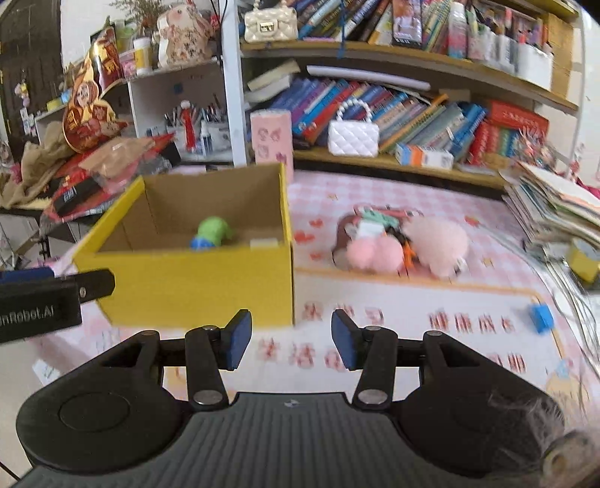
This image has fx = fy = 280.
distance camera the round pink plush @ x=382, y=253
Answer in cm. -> 35.5
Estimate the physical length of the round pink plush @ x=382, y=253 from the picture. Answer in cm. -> 7.7
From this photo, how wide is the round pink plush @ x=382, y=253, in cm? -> 4.7
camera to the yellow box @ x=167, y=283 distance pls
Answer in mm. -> 263
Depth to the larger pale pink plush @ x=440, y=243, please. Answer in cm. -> 34.4
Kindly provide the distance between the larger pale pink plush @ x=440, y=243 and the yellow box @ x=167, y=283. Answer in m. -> 0.343
